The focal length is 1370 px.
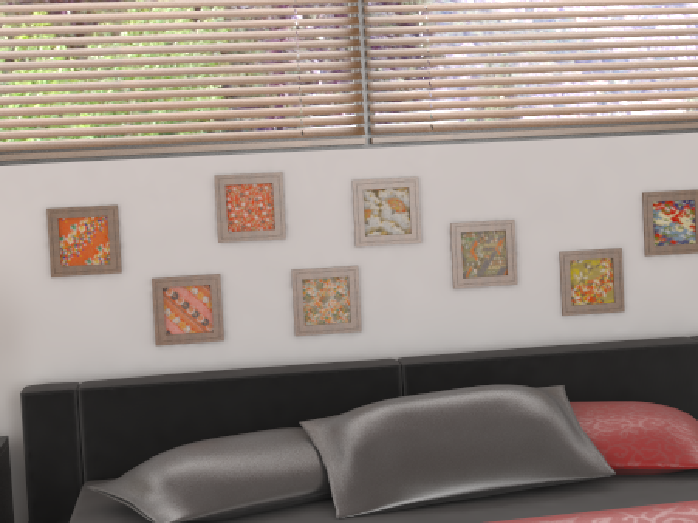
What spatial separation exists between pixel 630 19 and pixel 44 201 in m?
1.98

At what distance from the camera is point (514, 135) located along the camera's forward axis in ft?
14.6

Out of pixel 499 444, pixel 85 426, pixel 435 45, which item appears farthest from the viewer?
pixel 435 45

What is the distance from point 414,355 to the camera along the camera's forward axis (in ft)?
13.8

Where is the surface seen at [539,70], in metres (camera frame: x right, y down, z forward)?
(0.62, -0.63, 4.46)

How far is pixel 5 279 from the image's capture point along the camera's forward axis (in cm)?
405

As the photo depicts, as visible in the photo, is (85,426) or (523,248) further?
(523,248)

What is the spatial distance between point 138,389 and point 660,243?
1.65 metres

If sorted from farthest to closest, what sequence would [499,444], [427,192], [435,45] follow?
[435,45], [427,192], [499,444]

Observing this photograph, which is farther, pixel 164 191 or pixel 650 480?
pixel 164 191

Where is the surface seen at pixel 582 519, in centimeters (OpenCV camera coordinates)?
(51, 56, 299)

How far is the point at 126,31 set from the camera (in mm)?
4301

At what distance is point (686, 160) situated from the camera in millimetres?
4249

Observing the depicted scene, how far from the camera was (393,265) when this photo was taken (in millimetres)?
4170

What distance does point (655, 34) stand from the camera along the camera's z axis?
449 cm

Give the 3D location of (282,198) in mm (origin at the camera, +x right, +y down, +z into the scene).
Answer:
(-196, -187, 4108)

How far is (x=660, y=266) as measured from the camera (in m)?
4.26

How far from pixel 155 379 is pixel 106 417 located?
0.17 meters

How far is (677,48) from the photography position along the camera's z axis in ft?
15.0

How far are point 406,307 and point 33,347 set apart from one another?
1.10 meters

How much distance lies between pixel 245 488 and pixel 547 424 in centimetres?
78

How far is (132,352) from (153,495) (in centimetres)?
82

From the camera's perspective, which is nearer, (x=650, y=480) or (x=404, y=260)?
(x=650, y=480)
